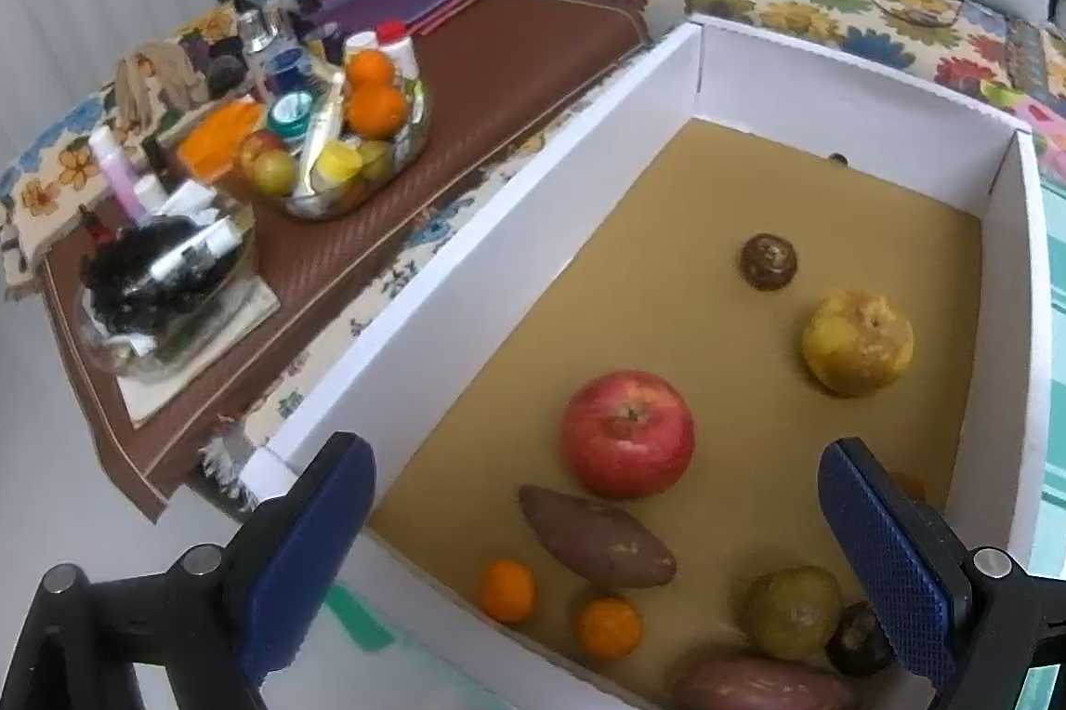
What's the depth of the sweet potato in this frame, in metres? A rough figure will do. Just the number.
Answer: 0.20
Give me the depth of the greenish-brown fruit located at (x=796, y=613). Use metres. A rough figure will do. Just the number.
Answer: 0.21
The red apple: how wide, in metres? A rough figure will do. Just the number.
Answer: 0.07
the red apple vs the small dark brown fruit located at (x=770, y=262), which is further away
Answer: small dark brown fruit
depth from camera for the low brown table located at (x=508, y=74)
Use metres. A rough figure will do. Just the number.
Answer: 0.76
How wide is the small dark brown fruit located at (x=770, y=262) from the gripper's point of view, in metres? A rough figure will do. Just the number.
Answer: 0.04
dist the greenish-brown fruit located at (x=796, y=613) to the dark round fruit located at (x=857, y=637), in metres? A rough figure will do. Just the number.
Answer: 0.05
